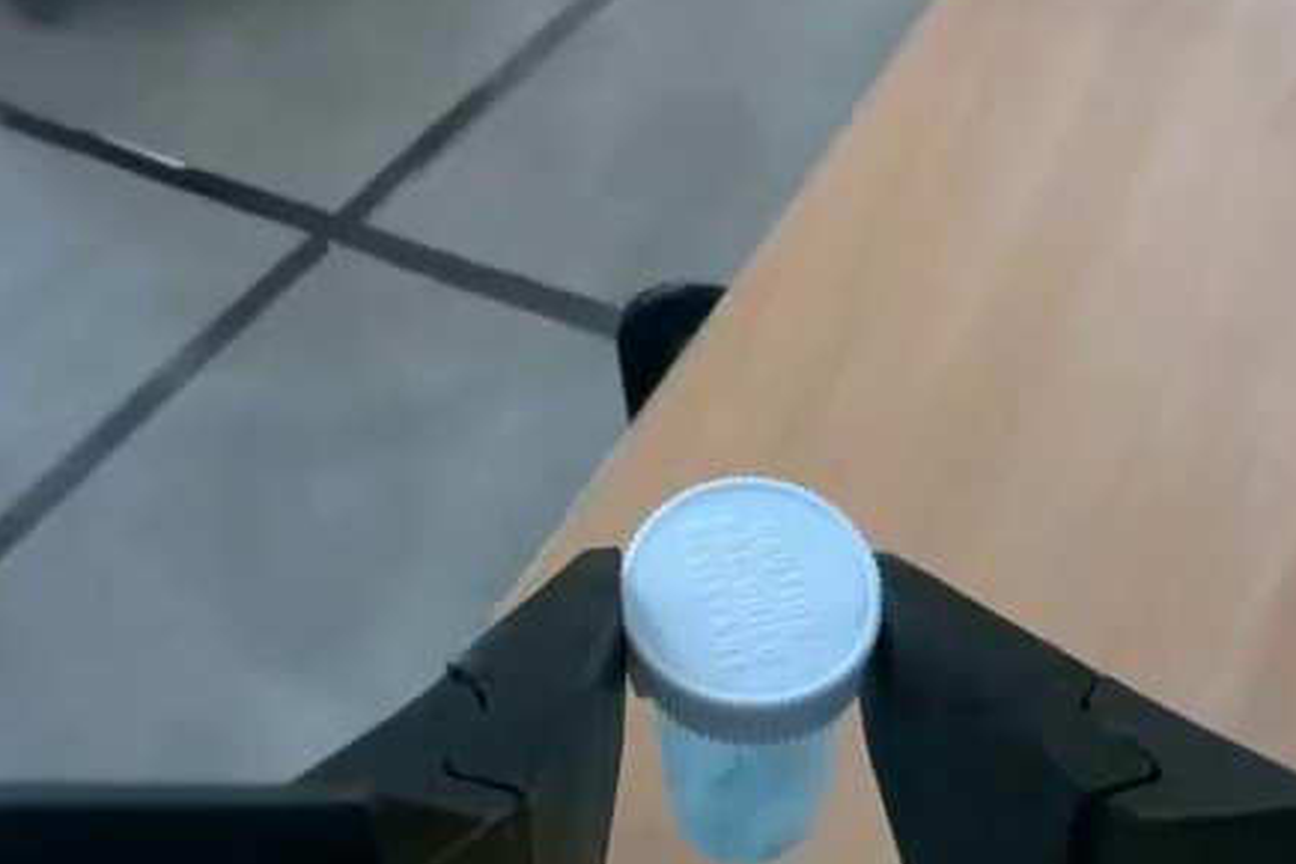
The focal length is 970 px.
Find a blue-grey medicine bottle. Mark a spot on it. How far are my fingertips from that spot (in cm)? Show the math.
Where the fingertips would meet: pixel (757, 600), depth ≈ 11.0 cm
Blue-grey medicine bottle: pixel (746, 668), depth ≈ 8.9 cm
Ahead = object depth − fingertip depth = 8.9 − 11.0 = -2.1 cm
Right of the fingertips ≈ -0.3 cm
Down from the fingertips ≈ 0.3 cm
Total distance = √(ahead² + right² + down²) = √((-2.1)² + (-0.3)² + 0.3²) = 2.1 cm
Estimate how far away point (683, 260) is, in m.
1.76
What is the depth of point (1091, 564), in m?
0.19
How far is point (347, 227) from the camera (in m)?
1.93
